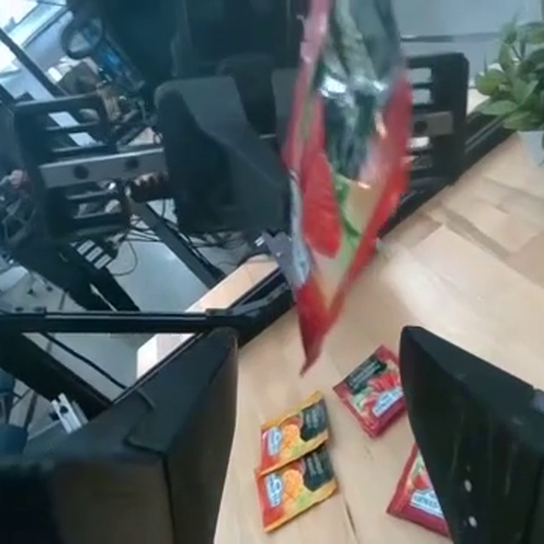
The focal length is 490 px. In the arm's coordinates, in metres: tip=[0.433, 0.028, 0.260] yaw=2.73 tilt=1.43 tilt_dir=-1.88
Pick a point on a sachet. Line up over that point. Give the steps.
Sachet: at (340, 168)
Where the gripper would land: (326, 352)
Offset right in the picture ≈ 0.027 m
Offset up in the picture ≈ -0.004 m
Picture right, in the arm's axes = (cos(yaw), sin(yaw)) = (cos(2.73), sin(2.73)) = (-0.916, 0.400)
Picture up, in the arm's axes = (-sin(yaw), cos(yaw)) = (-0.400, -0.916)
Move = offset right × picture right + offset up × picture up = 0.027 × (-0.916, 0.400) + (-0.004) × (-0.400, -0.916) = (-0.023, 0.014) m
Target = tip + move = (0.433, 0.028) + (-0.023, 0.014) = (0.410, 0.042) m
Distance to move = √((-0.023)² + 0.014²) = 0.027 m
Lined up before the move (within 0.02 m)? 0.027 ≥ 0.02, so no
